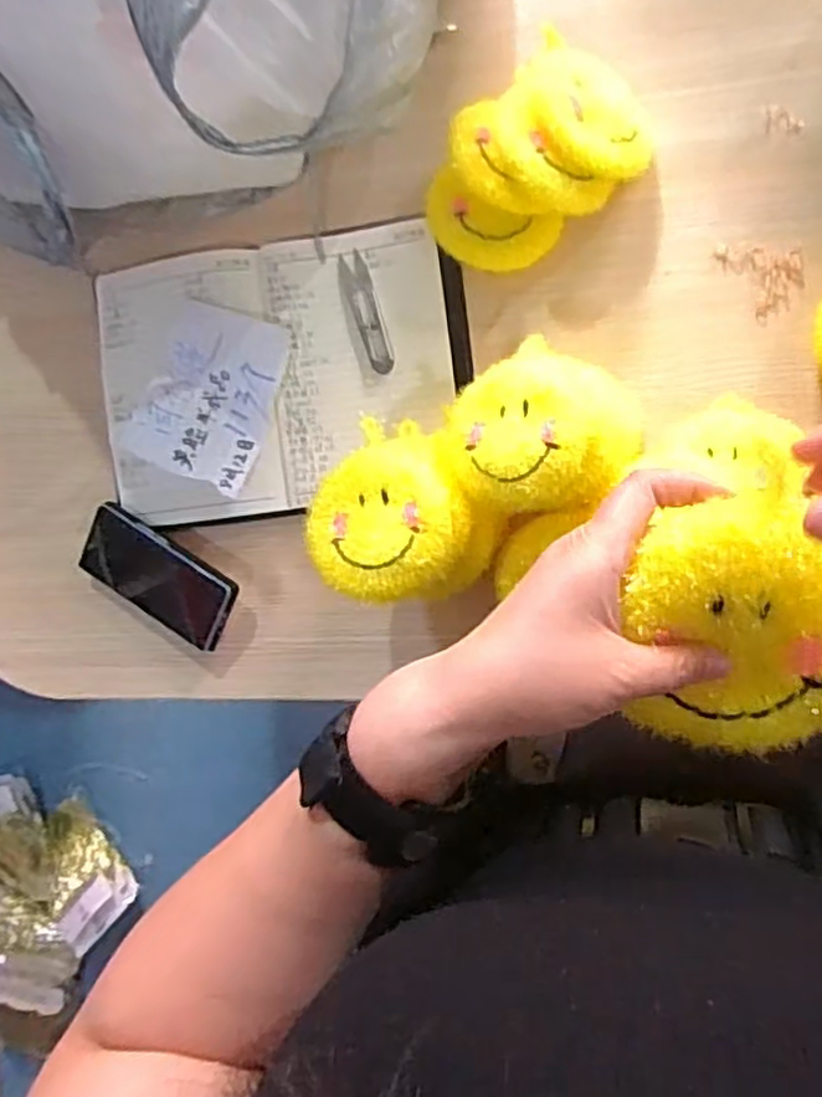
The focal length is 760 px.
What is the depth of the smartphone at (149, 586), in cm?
71.9
